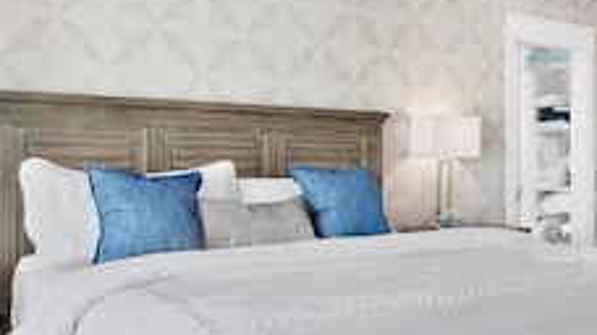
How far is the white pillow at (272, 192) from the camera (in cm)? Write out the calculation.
Endpoints: (236, 191), (300, 190)
Physical size: about 30.7 cm
Size in the image = sqrt((300 - 236)^2 + (191 - 190)^2) = 64 px
Focal length: about 770 px
Distance = focal length * physical size / size in the image = 770 * 30.7 / 64 = 369.4 cm
